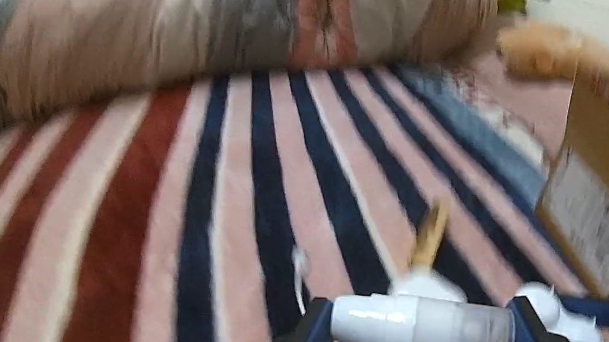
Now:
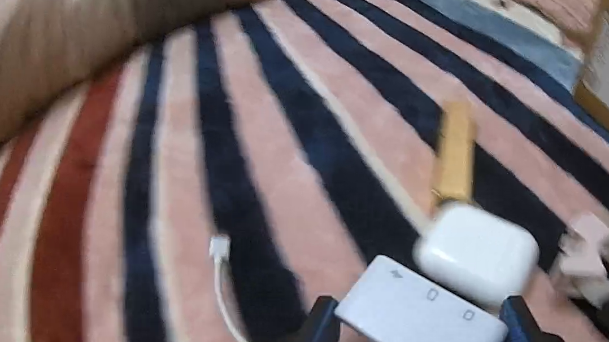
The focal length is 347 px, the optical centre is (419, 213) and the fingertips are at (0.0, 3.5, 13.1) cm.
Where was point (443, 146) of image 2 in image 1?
[422, 230]
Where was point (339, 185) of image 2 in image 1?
[347, 242]
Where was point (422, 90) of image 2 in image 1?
[419, 186]
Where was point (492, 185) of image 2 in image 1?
[450, 262]
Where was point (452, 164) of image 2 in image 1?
[425, 242]
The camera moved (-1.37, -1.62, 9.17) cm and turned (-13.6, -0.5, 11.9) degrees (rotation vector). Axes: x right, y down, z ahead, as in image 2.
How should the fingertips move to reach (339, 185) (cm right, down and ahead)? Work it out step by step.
In image 1: (347, 242)
Lens distortion: too large to triangulate
Estimated depth ≈ 19.1 cm
Right of the camera = (x − centre x) × depth / focal length = (339 − 419) × 19.1 / 347 = -4.4 cm
Down from the camera = (y − centre y) × depth / focal length = (185 − 213) × 19.1 / 347 = -1.5 cm
Offset = (right, down, depth) − fingertips = (-4.4, -1.5, 19.1) − (0.0, 3.5, 13.1) = (-4.4, -5.0, 6.0) cm
Is that point where the fingertips would close? no
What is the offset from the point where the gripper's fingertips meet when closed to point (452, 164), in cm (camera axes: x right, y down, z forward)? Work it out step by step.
In image 1: (425, 242)
Lens distortion: small
Corrected for the turn = (425, 242) rotated by (13.6, 0.5, -11.9) degrees = (425, 158)
Shift in x = 425 − 452 = -27 px
Pixels from centre = 425 − 419 = 6 px
Depth = (focal length × move right − pixels from centre × move ahead) / shift = (347 × (-1.37) − 6 × 9.17) / (-27) = (-475.39 − 55.02) / (-27) = -530.41 / (-27) = 19.6 cm
Right of the camera = (x − centre x) × depth / focal length = (452 − 419) × 19.6 / 347 = 1.9 cm
Down from the camera = (y − centre y) × depth / focal length = (164 − 213) × 19.6 / 347 = -2.8 cm
Offset = (right, down, depth) − fingertips = (1.9, -2.8, 19.6) − (0.0, 3.5, 13.1) = (1.9, -6.3, 6.5) cm
Is that point where the fingertips would close? no
